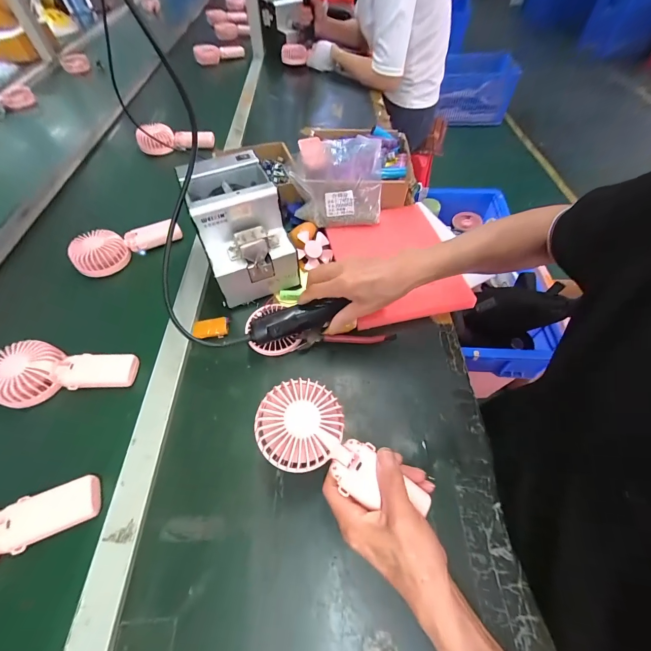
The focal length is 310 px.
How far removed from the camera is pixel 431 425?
0.395 m

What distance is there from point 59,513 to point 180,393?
0.537ft

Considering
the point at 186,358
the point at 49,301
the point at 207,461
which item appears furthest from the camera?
the point at 49,301

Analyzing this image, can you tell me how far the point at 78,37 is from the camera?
1.223 metres

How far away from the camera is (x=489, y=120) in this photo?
1.851 meters

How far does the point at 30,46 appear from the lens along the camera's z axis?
1.011 m

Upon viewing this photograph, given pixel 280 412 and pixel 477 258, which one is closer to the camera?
pixel 280 412

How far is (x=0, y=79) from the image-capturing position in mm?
973

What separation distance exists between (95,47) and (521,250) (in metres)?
1.475

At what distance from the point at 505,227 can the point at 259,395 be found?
389 millimetres

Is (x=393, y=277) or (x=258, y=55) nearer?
(x=393, y=277)

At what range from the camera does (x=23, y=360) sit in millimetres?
407

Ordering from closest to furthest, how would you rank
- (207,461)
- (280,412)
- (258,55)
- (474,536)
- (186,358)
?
(280,412) < (474,536) < (207,461) < (186,358) < (258,55)

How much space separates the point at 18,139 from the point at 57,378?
40.50 inches

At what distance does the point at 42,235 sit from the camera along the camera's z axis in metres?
0.629

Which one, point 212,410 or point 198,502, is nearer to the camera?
point 198,502

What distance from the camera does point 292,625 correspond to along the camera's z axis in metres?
0.297

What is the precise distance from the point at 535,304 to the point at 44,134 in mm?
1498

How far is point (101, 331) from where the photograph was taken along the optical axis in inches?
26.78

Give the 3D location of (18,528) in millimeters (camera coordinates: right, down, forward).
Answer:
(-316, 209, 318)

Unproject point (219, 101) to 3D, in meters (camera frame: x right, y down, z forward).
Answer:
(-0.406, -0.860, 1.188)

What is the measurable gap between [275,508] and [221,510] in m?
0.061

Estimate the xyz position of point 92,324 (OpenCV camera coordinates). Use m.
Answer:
(-0.502, -0.002, 0.667)
